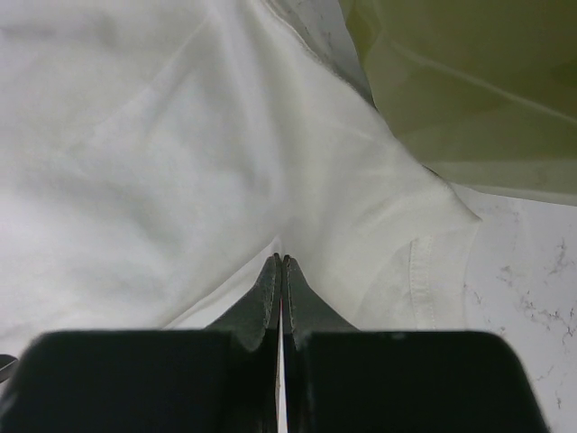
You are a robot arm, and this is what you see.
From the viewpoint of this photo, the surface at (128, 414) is 3.0 centimeters away.
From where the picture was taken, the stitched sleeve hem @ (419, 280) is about 18.3 centimeters away.
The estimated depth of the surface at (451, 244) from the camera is 18.1 centimeters.
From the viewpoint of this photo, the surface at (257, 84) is 16.7 centimeters away.
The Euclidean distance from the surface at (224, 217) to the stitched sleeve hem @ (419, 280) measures 10.5 centimeters.
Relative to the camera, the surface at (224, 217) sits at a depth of 17.5 centimeters.
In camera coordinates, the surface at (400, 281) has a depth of 18.2 centimeters.
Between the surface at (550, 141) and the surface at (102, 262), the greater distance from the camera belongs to the surface at (102, 262).
